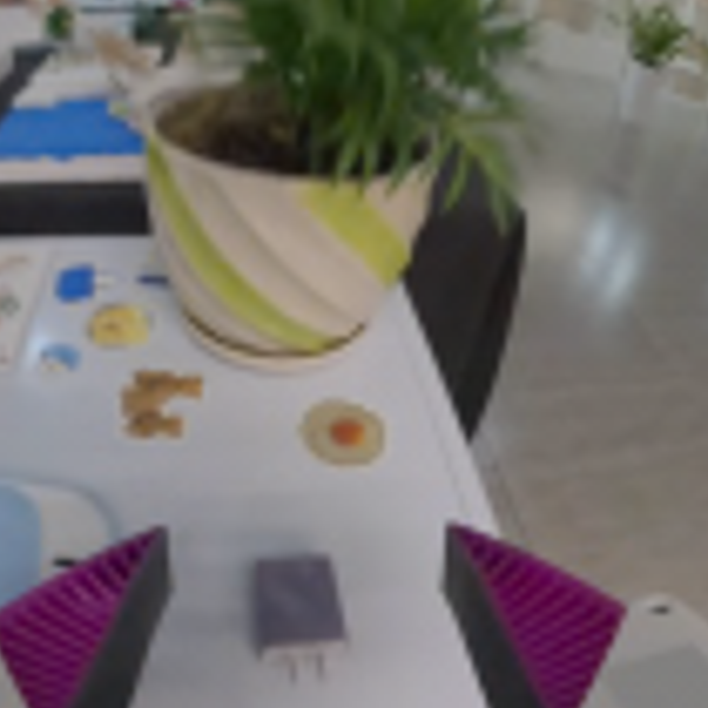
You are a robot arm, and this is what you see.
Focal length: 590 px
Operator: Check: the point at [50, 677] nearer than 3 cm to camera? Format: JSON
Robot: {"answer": false}
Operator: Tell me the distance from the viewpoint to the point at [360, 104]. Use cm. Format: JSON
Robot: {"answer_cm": 26.9}
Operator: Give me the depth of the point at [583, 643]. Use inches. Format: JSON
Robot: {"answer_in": 3.8}
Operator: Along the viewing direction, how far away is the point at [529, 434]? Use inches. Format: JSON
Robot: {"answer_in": 60.1}
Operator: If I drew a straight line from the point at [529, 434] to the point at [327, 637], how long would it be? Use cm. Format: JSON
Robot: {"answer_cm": 137.7}
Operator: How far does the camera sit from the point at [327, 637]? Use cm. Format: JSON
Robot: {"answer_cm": 24.0}
